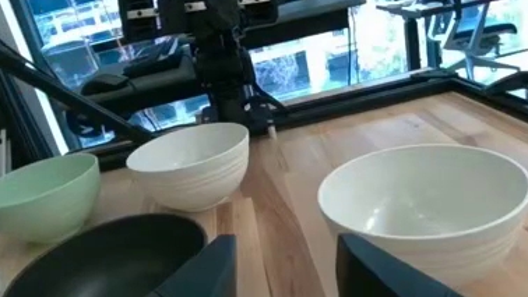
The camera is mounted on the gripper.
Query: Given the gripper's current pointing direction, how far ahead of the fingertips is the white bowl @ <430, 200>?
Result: About 27.7 cm.
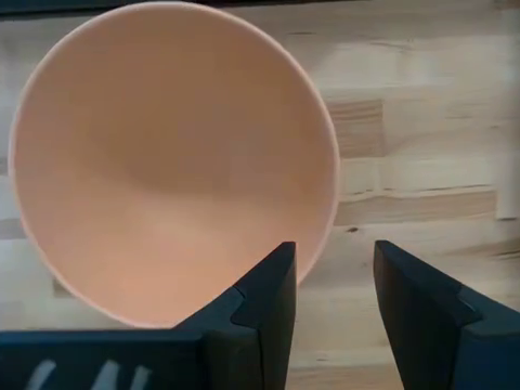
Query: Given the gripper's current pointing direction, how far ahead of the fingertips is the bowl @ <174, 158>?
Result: About 12.6 cm.
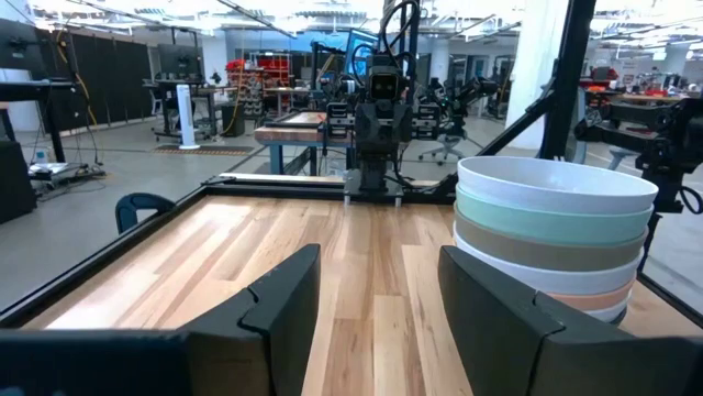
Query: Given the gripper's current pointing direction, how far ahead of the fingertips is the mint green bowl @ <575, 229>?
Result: About 12.9 cm.
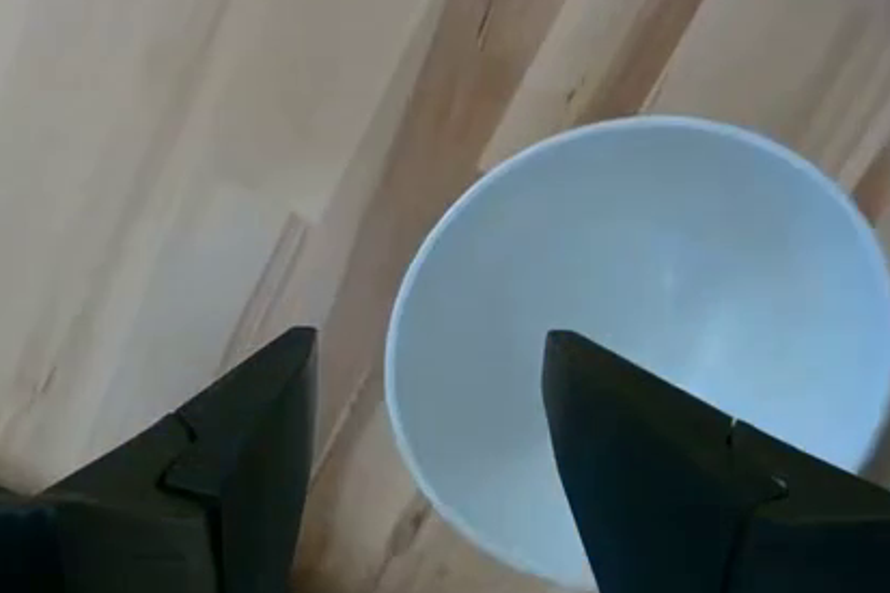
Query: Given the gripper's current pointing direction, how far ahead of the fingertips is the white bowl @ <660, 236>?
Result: About 14.1 cm.
